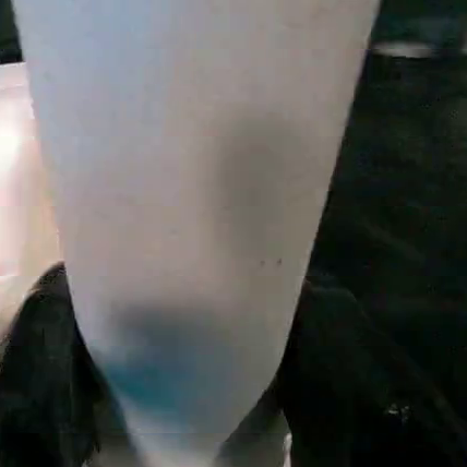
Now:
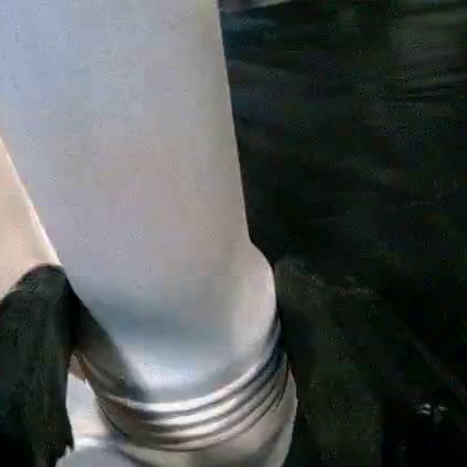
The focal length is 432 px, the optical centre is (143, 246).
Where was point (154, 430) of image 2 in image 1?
out of view
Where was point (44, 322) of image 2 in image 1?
on the gripper
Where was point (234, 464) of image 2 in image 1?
out of view
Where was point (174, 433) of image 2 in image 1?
out of view
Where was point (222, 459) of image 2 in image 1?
out of view
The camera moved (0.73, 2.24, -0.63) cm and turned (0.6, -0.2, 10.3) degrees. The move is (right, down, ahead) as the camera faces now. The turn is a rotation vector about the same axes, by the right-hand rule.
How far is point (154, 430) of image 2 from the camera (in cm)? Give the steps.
Match in image 1: out of view, so can't triangulate
Estimated depth ≈ 9.7 cm
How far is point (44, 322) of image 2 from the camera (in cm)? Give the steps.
Match in image 1: it moves with the camera, so can't triangulate
Estimated depth ≈ 8.1 cm
